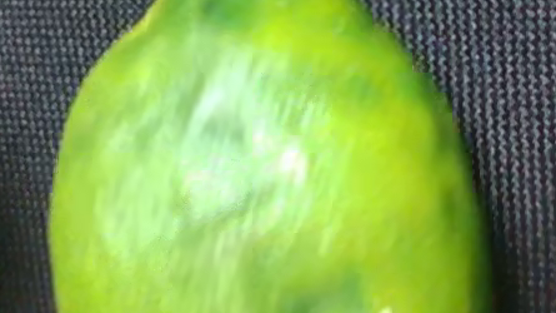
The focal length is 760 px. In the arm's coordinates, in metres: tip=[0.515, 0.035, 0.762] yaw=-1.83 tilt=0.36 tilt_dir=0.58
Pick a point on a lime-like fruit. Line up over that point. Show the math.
Lime-like fruit: pixel (265, 167)
Going straight down, the gripper lands at: (270, 243)
Gap right in the picture ~ 0.005 m
Gap up in the picture ~ 0.021 m
Picture right, in the arm's axes = (cos(yaw), sin(yaw)) = (cos(-1.83), sin(-1.83)) = (-0.256, -0.967)
Picture up, in the arm's axes = (-sin(yaw), cos(yaw)) = (0.967, -0.256)
Move = gap right * picture right + gap up * picture up = 0.005 * (-0.256, -0.967) + 0.021 * (0.967, -0.256) = (0.019, -0.010) m
New position = tip + move = (0.515, 0.035) + (0.019, -0.010) = (0.534, 0.025) m
Distance to move = sqrt(0.019**2 + (-0.010)**2) = 0.021 m
Lined up to begin with (within 0.02 m)? 0.021 >= 0.02, so no
